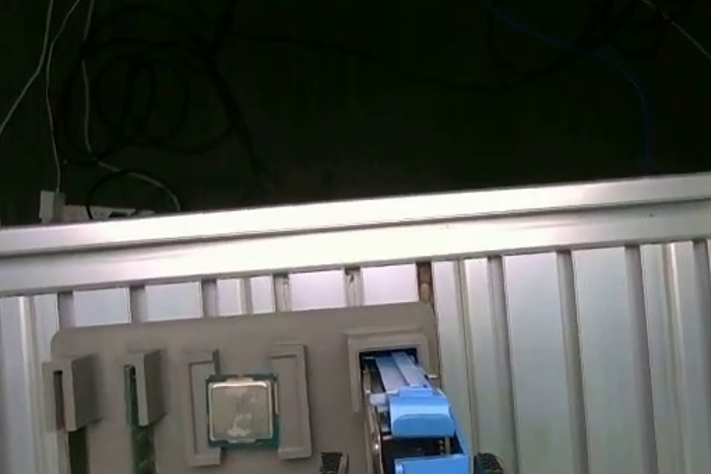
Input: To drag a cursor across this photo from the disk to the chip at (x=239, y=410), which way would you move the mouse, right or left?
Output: Left.
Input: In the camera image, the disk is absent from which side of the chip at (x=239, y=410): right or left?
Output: Left.
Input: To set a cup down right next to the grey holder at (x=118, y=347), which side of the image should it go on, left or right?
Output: Left.
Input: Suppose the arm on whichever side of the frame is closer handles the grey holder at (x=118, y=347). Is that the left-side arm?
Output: Yes.
